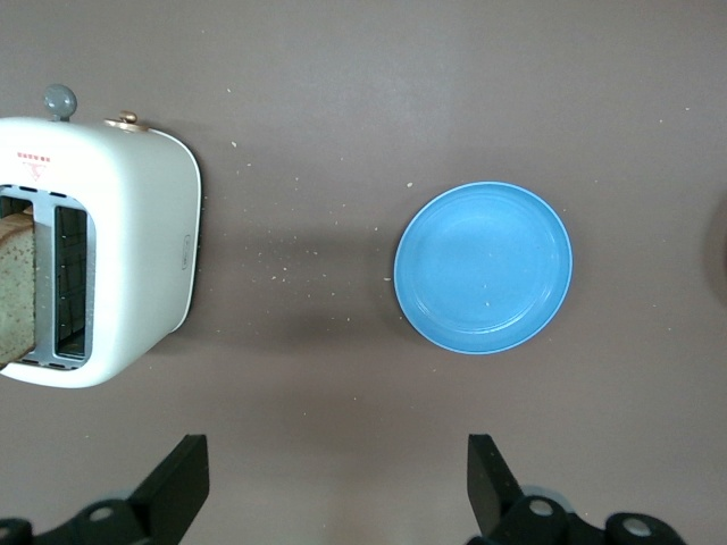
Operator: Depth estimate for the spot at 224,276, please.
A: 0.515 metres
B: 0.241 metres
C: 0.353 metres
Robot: A: 0.515 metres
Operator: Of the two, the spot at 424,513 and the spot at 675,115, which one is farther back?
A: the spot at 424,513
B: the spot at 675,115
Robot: A: the spot at 424,513
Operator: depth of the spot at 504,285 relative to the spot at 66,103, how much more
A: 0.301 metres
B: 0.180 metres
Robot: B: 0.180 metres
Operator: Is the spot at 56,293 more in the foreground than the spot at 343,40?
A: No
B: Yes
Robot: B: Yes
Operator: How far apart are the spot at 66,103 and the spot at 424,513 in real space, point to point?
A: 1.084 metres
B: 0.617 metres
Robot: B: 0.617 metres
